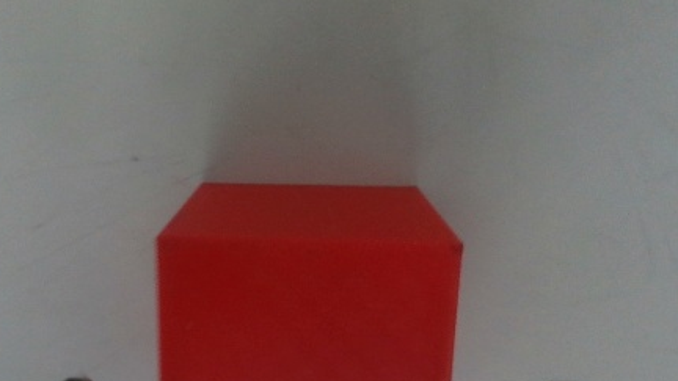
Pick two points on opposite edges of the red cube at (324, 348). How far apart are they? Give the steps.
Actual size ≈ 4.5 cm
Edge pixels: (159, 345), (453, 351)
Size in the image = √((453 − 159)² + (351 − 345)²) = 294 px
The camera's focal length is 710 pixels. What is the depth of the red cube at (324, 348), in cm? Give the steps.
Distance = focal length × actual size ÷ size in the image = 710 × 4.5 ÷ 294 = 10.9 cm
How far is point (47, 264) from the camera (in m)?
0.16
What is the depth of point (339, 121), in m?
0.15
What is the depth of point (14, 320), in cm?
16.4
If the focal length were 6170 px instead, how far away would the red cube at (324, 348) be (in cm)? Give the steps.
Distance = focal length × actual size ÷ size in the image = 6170 × 4.5 ÷ 294 = 94.4 cm
